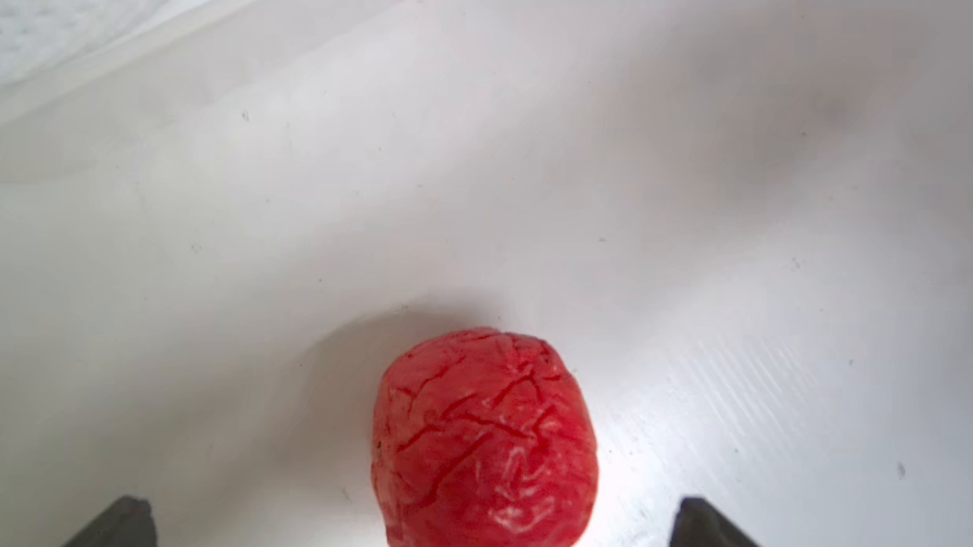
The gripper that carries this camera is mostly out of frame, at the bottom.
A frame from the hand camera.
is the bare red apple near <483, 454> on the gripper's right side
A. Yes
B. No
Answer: A
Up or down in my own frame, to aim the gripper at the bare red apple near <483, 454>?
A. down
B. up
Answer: A
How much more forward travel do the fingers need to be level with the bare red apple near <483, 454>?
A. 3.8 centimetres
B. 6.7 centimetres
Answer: A
